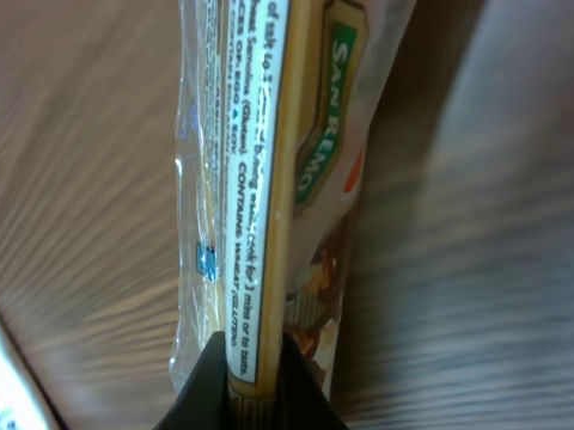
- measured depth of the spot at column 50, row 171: 220 mm
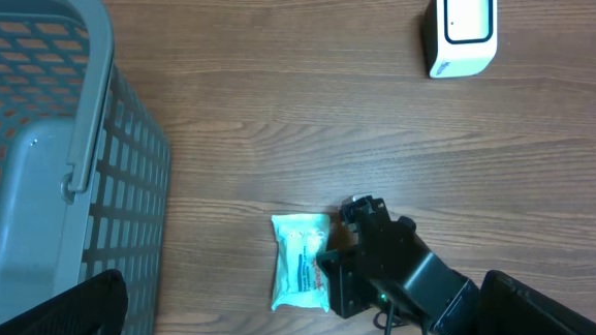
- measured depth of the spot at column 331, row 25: 564 mm
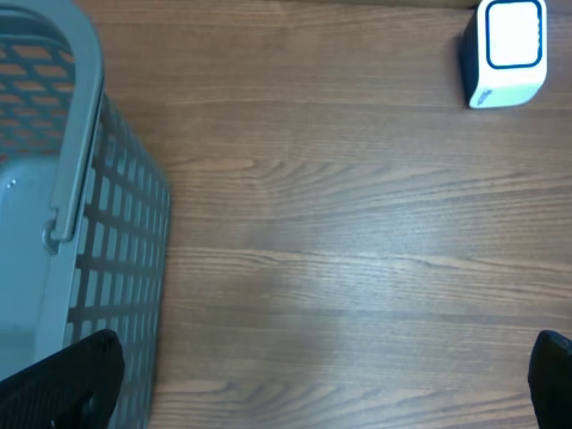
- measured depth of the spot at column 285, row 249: 502 mm
